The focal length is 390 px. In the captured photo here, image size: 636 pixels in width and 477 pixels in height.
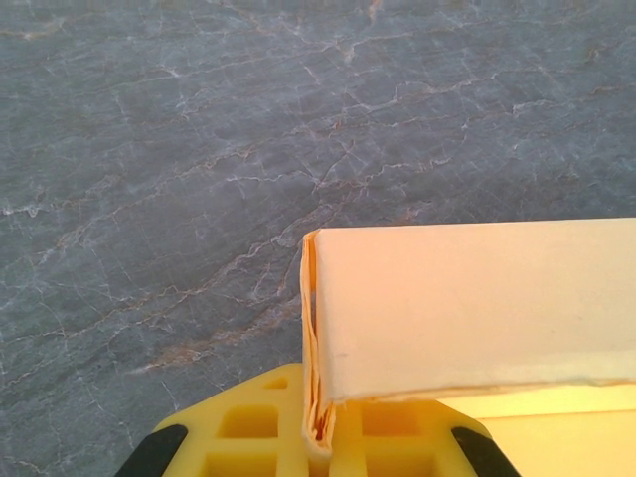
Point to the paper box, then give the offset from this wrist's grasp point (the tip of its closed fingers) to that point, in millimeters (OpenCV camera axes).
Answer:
[477,308], offset (26, -23, -28)

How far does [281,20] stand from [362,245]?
32.1 centimetres

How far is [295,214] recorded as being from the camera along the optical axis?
23.5cm

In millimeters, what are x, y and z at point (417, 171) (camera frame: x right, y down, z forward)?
(70, -45, 261)

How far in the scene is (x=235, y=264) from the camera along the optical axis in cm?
21.6

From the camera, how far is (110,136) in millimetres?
253

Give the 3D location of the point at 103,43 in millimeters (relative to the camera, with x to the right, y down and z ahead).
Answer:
(-162, -151, 299)

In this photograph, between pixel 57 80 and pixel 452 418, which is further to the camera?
pixel 57 80

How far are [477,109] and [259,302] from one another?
0.731ft

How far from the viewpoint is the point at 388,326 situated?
6.3cm

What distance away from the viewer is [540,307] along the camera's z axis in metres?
0.065

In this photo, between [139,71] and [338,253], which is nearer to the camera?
[338,253]

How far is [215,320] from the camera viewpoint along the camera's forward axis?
199 mm

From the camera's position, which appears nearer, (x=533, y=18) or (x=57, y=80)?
(x=57, y=80)

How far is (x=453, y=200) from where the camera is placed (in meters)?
0.251

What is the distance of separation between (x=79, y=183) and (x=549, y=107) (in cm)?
34.3

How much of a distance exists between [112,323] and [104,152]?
0.377 ft

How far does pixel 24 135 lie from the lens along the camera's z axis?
0.812 ft
